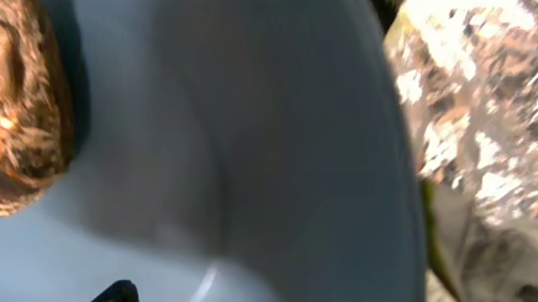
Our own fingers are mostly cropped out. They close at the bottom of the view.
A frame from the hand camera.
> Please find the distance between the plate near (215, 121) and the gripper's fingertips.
44mm in a straight line.
